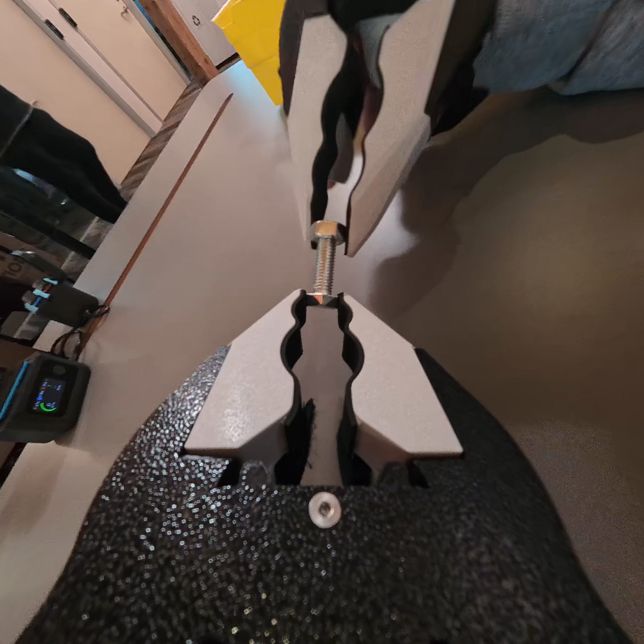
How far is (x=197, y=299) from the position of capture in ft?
0.88

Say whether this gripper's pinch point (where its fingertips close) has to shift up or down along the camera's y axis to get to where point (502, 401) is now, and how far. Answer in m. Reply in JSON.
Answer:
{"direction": "down", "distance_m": 0.051}

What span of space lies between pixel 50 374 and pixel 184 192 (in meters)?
0.29

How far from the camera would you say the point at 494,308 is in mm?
138

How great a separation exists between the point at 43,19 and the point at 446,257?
4820 mm

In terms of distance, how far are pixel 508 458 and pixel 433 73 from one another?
139 mm

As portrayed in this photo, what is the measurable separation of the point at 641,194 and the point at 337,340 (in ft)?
0.55

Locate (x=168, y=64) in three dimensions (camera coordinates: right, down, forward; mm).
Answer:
(-2198, -3679, 3861)

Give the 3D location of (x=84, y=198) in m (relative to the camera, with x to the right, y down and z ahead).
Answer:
(-1.455, -0.760, 1.657)

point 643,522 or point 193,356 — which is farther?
point 193,356

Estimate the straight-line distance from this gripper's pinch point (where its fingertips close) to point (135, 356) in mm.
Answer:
233

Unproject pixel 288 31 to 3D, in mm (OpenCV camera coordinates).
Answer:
(-16, -141, 131)

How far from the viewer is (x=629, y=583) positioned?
8.5cm

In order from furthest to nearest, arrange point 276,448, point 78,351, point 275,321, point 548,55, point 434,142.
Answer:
1. point 78,351
2. point 434,142
3. point 548,55
4. point 275,321
5. point 276,448

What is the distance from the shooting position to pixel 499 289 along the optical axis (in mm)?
141

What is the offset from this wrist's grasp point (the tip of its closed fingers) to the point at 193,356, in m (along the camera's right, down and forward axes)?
(-0.111, 0.045, 0.081)

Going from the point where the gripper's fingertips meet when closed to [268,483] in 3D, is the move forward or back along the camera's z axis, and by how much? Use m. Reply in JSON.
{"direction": "back", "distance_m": 0.096}

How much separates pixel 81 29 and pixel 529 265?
513.1 cm

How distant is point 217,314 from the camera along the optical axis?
24.3cm

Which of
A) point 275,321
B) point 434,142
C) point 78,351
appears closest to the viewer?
point 275,321

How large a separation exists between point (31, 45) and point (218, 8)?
6.353ft

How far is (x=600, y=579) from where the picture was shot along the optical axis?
8.7cm

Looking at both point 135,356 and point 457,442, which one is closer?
point 457,442

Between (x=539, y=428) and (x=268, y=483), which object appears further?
(x=539, y=428)

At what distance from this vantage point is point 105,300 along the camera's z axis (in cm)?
37.4

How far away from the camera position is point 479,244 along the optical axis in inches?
6.19

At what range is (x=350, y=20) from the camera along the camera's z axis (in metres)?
0.13
